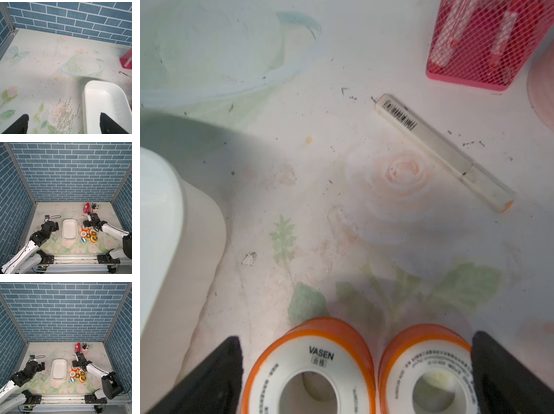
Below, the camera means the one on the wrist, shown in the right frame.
Is the robot's tool lined up with the cream pen at [442, 151], allowing 4 centimetres of error? Reply YES or NO.
=> NO.
How far forward along the gripper's pointing direction does the cream pen at [442, 151] sit relative to the gripper's fingertips? Roughly is fine.
=> ~13 centimetres.
